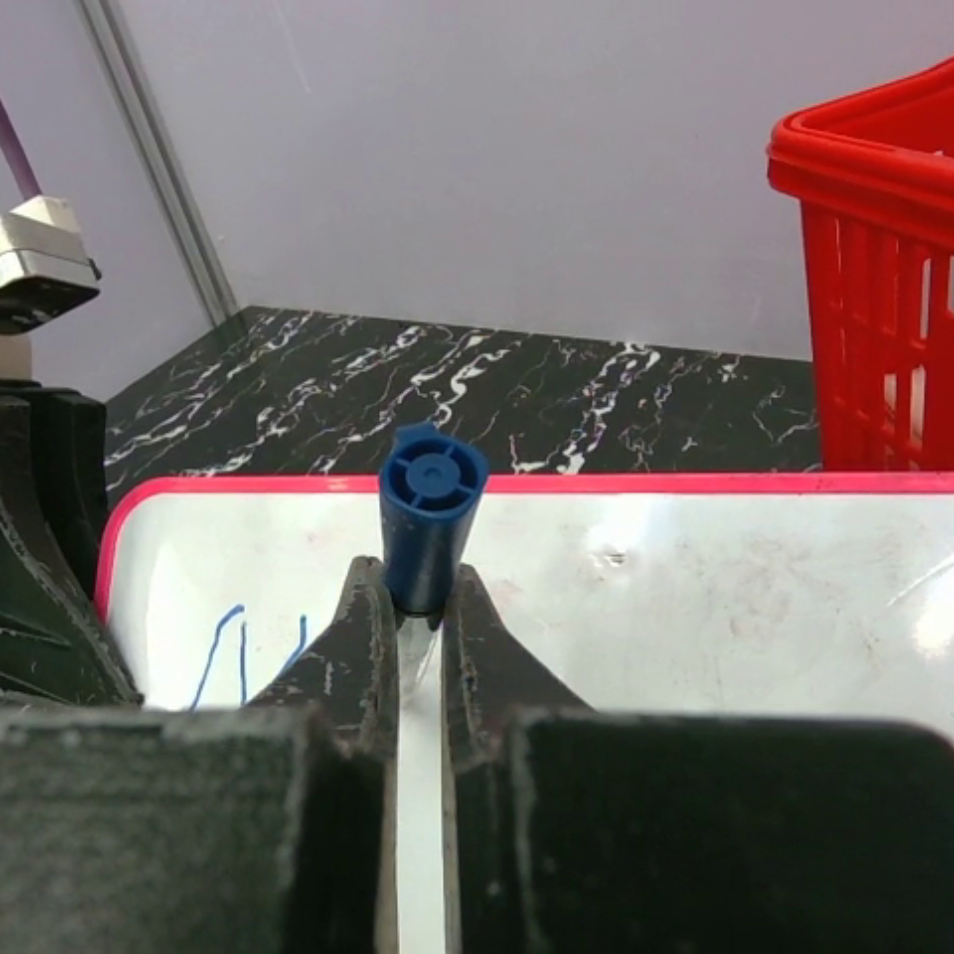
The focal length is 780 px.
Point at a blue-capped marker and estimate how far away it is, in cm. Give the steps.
Position in the image: (434, 476)
Opposite edges: (379, 507), (466, 534)
Size in pixels = √((466 − 379)² + (534 − 507)²) = 91 px
Physical size ≈ 1.1 cm
Depth = focal length × physical size ÷ size in pixels = 780 × 1.1 ÷ 91 = 9.4 cm
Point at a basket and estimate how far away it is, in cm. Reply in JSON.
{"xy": [925, 177], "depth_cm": 25.4}
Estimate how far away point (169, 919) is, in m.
0.032
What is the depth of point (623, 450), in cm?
56.9
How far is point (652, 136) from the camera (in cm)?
57.0
